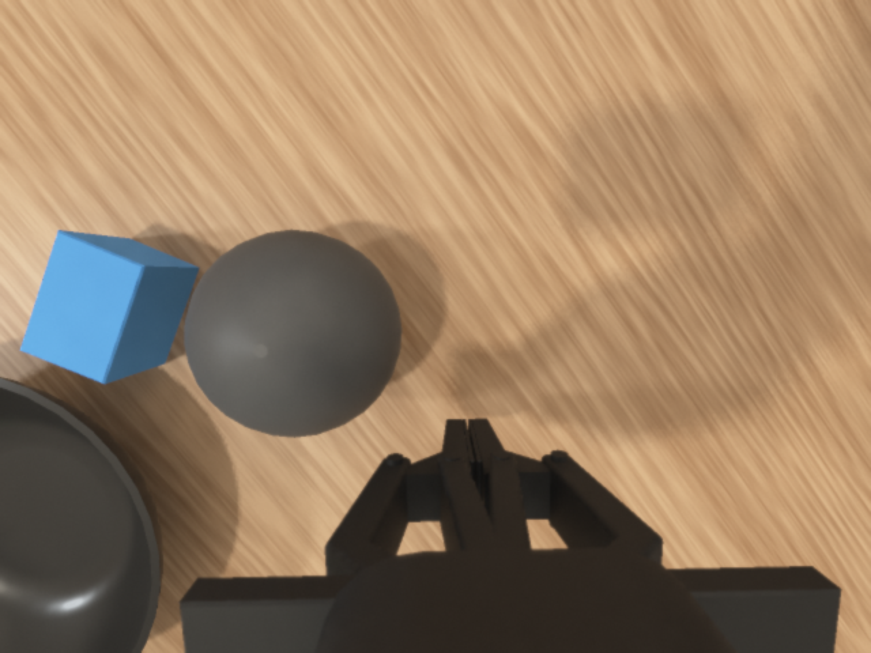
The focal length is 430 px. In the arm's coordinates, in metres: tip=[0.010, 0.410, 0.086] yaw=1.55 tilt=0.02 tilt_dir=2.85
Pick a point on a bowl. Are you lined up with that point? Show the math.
Bowl: pixel (72, 532)
Spot straight below the gripper: (461, 410)
Offset right in the picture ≈ -0.165 m
Offset up in the picture ≈ -0.047 m
Picture right, in the arm's axes = (cos(yaw), sin(yaw)) = (cos(1.55), sin(1.55)) = (0.021, 1.000)
Picture up, in the arm's axes = (-sin(yaw), cos(yaw)) = (-1.000, 0.021)
Move = offset right × picture right + offset up × picture up = -0.165 × (0.021, 1.000) + (-0.047) × (-1.000, 0.021) = (0.044, -0.166) m
New position = tip + move = (0.010, 0.410) + (0.044, -0.166) = (0.054, 0.244) m
Length of the move = √(0.044² + (-0.166)²) = 0.172 m
Lined up (within 0.02 m)? 0.172 ≥ 0.02, so no
